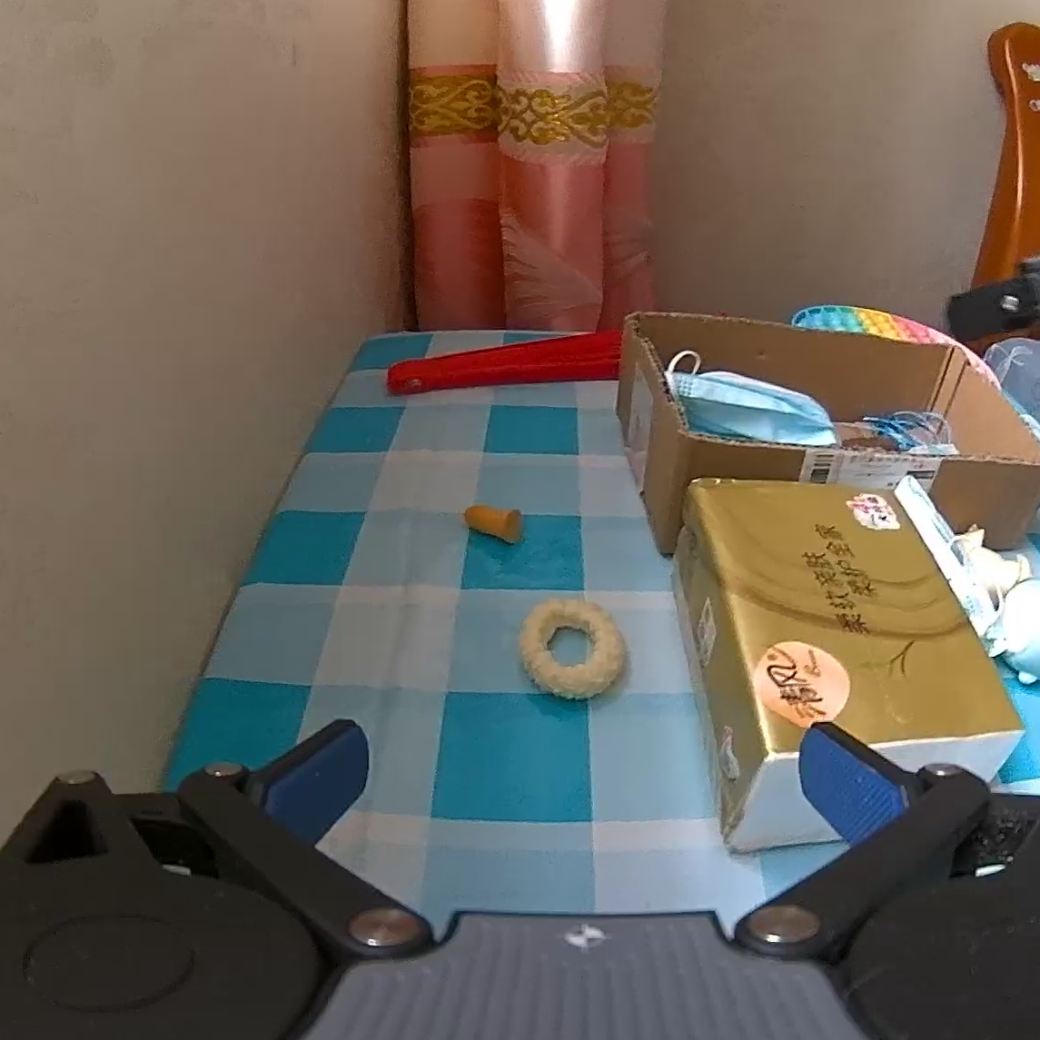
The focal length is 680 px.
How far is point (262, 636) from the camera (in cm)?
26.6
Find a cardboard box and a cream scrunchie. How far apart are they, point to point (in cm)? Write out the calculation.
Cardboard box: at (1002, 471), depth ≈ 29.2 cm
Cream scrunchie: at (573, 680), depth ≈ 24.7 cm
Offset across the image ≈ 23.1 cm
Depth offset = 29.2 − 24.7 = 4.5 cm
Straight-line distance = √(offset across the image² + depth offset²) = √(23.1² + 4.5²) = 23.5 cm
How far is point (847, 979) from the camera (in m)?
0.049
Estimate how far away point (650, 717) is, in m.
0.247
